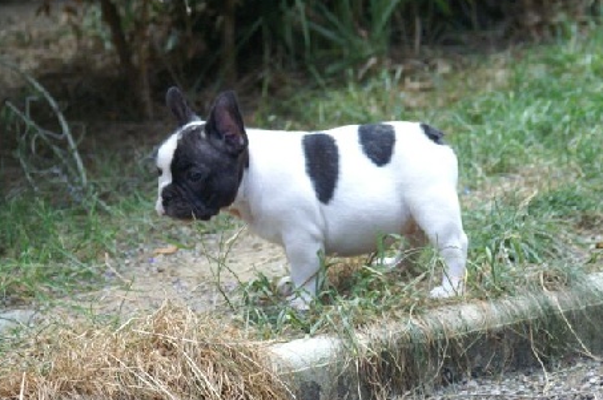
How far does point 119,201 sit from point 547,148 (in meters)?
1.78

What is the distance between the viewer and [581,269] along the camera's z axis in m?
8.71

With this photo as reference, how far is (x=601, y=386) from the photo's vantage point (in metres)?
8.06

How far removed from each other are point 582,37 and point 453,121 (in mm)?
2488

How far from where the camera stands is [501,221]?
9350 millimetres

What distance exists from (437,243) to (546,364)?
1.62ft

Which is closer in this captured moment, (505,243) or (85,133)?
(505,243)

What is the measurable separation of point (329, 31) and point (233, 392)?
7217mm

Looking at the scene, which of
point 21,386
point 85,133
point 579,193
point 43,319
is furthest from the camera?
point 85,133

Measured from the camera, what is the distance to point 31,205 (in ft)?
35.7

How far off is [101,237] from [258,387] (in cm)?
281

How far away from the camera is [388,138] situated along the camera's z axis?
8356 mm

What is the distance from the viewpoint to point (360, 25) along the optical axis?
48.2ft

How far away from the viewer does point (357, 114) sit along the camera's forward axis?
12.7 metres

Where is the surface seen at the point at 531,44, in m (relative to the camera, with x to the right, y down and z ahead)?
(1.25, -0.85, 15.04)

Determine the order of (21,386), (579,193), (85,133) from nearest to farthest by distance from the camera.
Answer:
(21,386) < (579,193) < (85,133)

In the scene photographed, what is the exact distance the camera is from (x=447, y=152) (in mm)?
8325

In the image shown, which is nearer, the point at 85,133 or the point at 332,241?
the point at 332,241

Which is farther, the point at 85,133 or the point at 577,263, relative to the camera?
the point at 85,133

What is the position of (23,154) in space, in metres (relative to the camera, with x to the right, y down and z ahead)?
(-1.26, -0.20, 12.48)

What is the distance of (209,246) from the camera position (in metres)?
10.2

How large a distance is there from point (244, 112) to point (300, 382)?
19.0ft

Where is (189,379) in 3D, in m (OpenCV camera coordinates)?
(-0.30, 0.48, 7.33)
